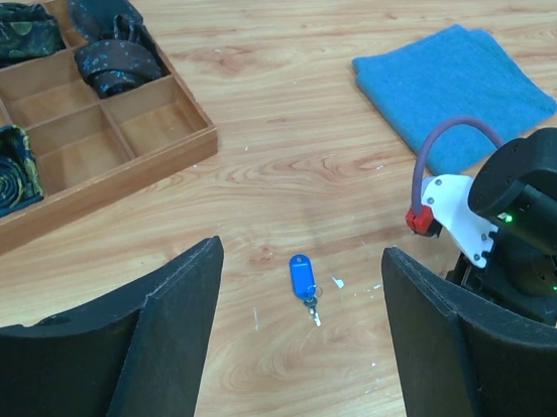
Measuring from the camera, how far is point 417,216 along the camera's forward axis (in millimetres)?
326

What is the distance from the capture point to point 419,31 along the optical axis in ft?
1.99

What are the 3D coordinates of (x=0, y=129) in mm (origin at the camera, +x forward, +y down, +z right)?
(362, -71, -248)

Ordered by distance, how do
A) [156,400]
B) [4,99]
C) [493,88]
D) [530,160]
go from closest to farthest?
[156,400] < [530,160] < [4,99] < [493,88]

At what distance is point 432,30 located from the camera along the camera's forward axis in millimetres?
610

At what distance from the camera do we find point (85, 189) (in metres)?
0.38

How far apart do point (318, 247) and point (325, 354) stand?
0.362ft

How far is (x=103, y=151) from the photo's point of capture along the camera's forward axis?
0.45 metres

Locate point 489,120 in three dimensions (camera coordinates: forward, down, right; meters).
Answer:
(0.513, -0.119, 0.286)

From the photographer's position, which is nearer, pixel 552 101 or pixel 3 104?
pixel 3 104

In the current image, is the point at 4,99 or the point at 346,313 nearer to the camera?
the point at 346,313

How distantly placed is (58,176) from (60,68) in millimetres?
129

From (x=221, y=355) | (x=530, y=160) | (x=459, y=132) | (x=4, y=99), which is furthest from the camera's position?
(x=459, y=132)

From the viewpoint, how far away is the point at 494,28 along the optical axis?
0.63 meters

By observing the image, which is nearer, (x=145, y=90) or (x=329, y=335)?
(x=329, y=335)

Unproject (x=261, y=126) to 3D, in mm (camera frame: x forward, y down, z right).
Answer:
(491, -102, -20)

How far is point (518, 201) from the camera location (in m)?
0.23

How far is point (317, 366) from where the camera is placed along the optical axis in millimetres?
377

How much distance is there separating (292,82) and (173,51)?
0.16 meters

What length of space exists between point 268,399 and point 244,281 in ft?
0.37

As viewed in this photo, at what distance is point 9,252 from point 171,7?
0.39m

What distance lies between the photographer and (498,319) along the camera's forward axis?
7.7 cm

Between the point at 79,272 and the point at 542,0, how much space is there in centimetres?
86.4
